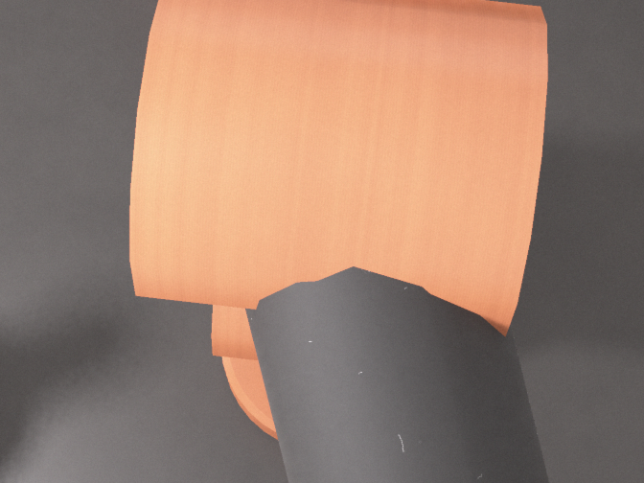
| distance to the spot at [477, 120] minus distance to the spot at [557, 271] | -0.471 m. |
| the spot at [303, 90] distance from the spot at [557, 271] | 0.490 m. |
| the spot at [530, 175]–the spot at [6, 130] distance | 0.540 m. |
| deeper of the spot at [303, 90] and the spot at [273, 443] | The spot at [273, 443]. |
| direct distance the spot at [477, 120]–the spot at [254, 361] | 0.434 m. |
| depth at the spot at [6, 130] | 0.813 m. |
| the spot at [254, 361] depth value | 0.745 m. |
